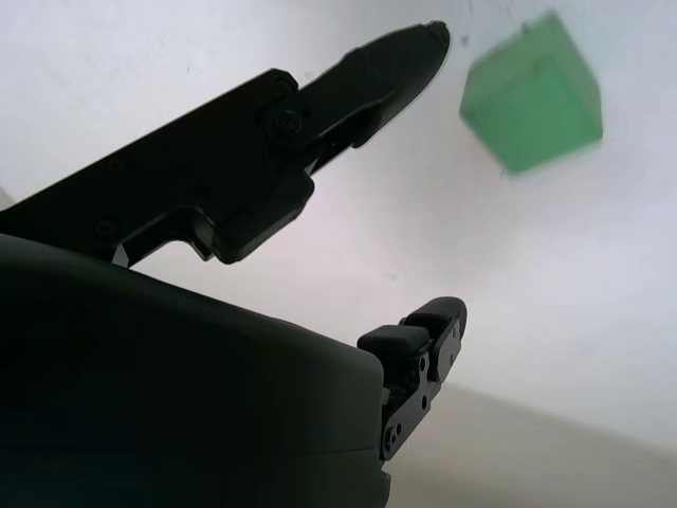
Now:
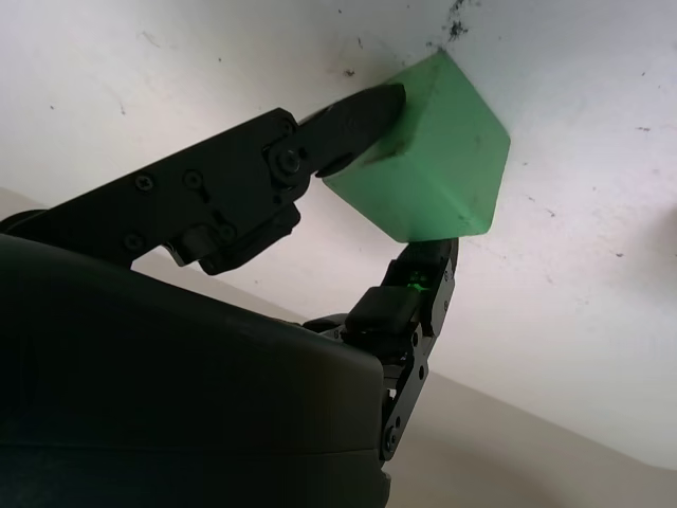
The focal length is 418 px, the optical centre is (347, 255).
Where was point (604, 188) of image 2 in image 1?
out of view
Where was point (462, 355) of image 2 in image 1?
[622, 387]
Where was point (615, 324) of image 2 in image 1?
out of view
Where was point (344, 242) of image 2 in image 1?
[468, 249]
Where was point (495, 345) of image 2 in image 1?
[660, 354]
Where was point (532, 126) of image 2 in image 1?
[627, 29]
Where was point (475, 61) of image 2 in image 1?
out of view
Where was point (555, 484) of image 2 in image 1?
out of view
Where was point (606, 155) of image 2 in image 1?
out of view
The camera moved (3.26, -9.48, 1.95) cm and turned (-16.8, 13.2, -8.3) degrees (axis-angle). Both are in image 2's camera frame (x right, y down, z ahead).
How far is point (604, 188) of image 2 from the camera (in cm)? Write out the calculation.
Same point in image 1: out of view, so can't triangulate
Estimated depth ≈ 18.4 cm
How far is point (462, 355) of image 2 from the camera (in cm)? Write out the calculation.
Same point in image 1: (622, 387)
Lens distortion: small
With the camera's turn undone = (622, 387) rotated by (16.8, -13.2, 8.3) degrees = (480, 279)
Parallax in y = 279 - 355 = -76 px
Pixels from centre = 279 - 255 = 24 px
Depth = (focal length × move down - pixels from centre × move ahead) / parallax = (418 × (-9.48) - 24 × 1.95) / (-76) = (-3962.64 - 46.8) / (-76) = -4009.44 / (-76) = 52.8 cm
